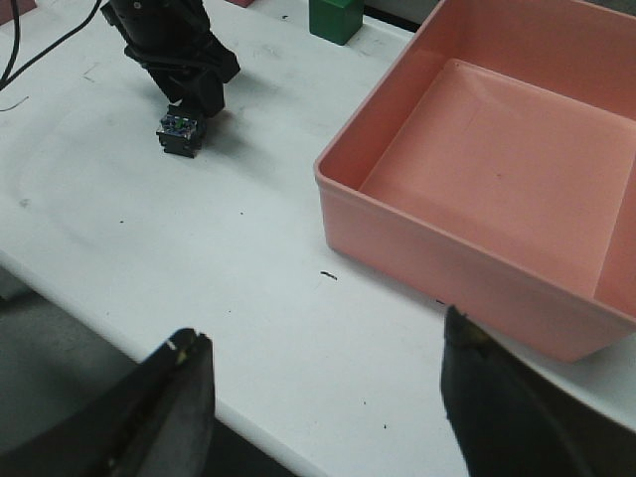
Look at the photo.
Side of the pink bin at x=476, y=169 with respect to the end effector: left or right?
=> Hmm, right.
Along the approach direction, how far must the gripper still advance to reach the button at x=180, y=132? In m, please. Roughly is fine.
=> I'd say 0.37 m.
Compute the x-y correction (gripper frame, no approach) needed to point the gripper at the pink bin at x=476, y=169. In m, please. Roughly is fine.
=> The gripper should go 0.15 m right and 0.04 m down.
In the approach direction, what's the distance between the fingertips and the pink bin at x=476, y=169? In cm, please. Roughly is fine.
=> That'd be 37 cm.
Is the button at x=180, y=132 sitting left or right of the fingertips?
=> From what I can see, left.
